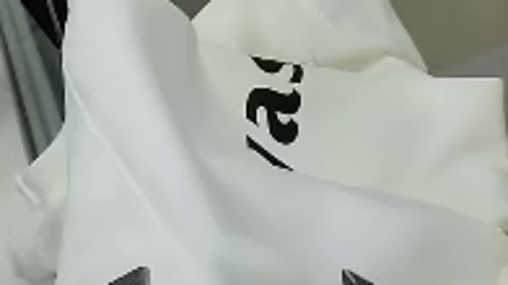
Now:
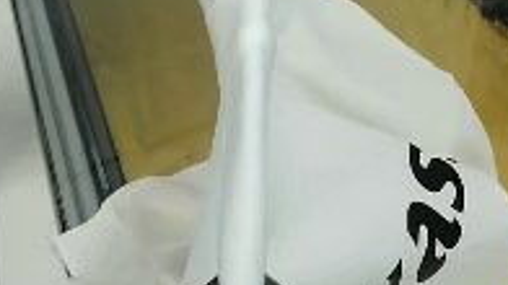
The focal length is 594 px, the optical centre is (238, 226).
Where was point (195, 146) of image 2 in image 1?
hidden
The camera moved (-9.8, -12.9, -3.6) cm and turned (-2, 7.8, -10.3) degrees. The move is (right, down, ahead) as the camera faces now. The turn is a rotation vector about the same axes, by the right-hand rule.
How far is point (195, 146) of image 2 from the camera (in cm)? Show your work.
Same point in image 1: hidden, so can't triangulate
Depth by eye ≈ 61.7 cm
